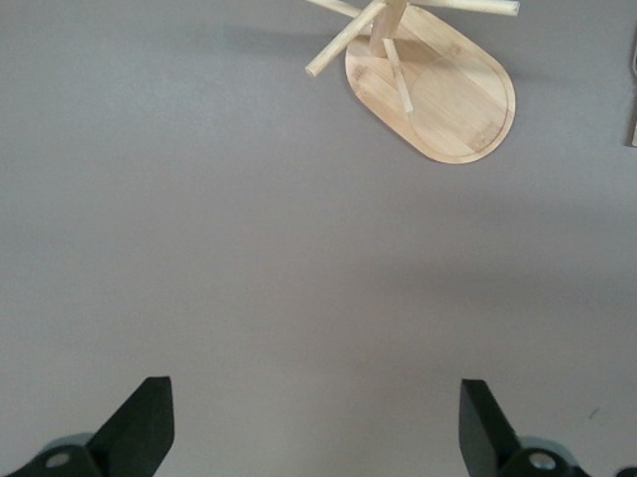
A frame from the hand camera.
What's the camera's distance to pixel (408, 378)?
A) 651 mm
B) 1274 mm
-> A
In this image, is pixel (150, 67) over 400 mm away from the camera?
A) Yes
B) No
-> A
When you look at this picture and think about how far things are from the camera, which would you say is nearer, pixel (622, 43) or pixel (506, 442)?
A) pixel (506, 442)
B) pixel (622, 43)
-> A
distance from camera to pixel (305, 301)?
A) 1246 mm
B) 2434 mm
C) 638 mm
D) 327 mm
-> C
